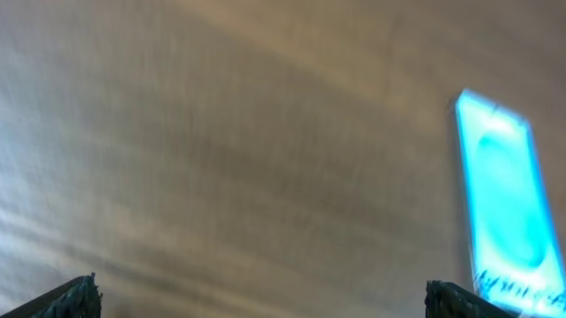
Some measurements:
Question: Report the distance the phone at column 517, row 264 lies ahead of the fingertips along the gripper's heading. A rough figure will do.
Answer: About 9 centimeters

Question: Which direction, left or right, aligns the end effector with the phone?
Answer: Right

